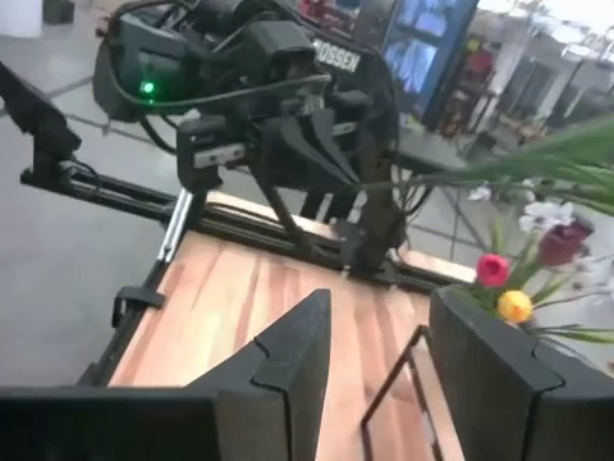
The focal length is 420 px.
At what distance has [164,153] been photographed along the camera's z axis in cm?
300.7

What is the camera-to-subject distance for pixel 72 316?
159.9cm

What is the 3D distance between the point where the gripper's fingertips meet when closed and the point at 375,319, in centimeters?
65.4

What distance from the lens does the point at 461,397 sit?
8.2cm

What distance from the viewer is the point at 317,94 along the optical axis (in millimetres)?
346

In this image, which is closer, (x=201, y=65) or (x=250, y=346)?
(x=250, y=346)

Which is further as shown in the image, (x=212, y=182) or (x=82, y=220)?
(x=82, y=220)

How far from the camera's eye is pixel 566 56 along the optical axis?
174.92 inches

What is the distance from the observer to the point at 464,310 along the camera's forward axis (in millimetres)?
88

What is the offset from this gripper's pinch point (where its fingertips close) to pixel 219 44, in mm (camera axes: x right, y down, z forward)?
(-91, -172, 240)

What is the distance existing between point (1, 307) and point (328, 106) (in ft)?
5.38

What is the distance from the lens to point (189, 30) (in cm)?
37.2

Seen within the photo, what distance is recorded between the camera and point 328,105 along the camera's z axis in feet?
1.25

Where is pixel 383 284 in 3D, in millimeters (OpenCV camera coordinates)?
(156, 110, 836)

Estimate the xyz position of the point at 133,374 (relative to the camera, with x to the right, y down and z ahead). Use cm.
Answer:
(-20.2, 16.9, 50.3)

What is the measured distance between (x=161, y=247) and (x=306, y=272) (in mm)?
260

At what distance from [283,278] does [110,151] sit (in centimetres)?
242.9

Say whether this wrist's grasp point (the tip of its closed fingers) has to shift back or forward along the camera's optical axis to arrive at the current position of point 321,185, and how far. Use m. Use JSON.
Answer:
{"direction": "forward", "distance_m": 0.214}

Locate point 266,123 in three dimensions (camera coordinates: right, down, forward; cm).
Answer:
(-3.0, -8.1, 31.7)

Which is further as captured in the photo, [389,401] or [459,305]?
[389,401]

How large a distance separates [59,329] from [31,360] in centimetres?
14.6

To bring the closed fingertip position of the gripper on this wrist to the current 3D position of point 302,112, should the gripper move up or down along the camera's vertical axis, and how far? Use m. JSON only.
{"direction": "up", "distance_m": 0.116}

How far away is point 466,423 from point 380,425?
517mm

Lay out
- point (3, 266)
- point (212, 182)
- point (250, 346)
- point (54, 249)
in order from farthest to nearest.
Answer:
point (54, 249)
point (3, 266)
point (212, 182)
point (250, 346)

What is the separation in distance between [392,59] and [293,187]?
1.31m

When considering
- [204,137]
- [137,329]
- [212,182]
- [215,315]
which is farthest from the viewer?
[215,315]

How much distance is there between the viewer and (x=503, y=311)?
1.292 ft
